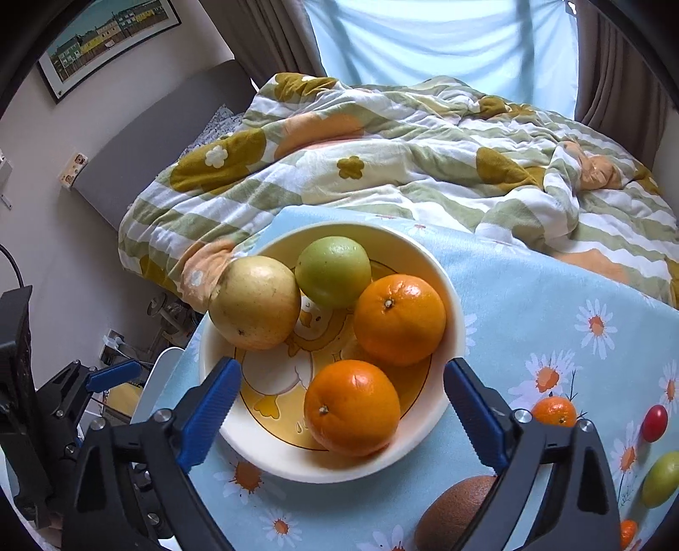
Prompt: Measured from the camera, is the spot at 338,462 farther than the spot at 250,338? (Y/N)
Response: N

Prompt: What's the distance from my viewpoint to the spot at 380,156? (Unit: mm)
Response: approximately 551 millimeters

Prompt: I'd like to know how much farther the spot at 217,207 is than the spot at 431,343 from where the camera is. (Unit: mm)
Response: approximately 495 millimeters

